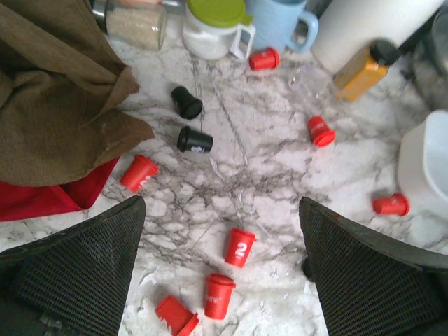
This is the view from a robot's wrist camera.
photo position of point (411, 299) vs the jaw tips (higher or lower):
Lower.
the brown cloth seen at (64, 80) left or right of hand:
Left.
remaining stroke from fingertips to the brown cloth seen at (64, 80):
21.1 centimeters.
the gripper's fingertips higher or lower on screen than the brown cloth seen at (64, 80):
Lower.
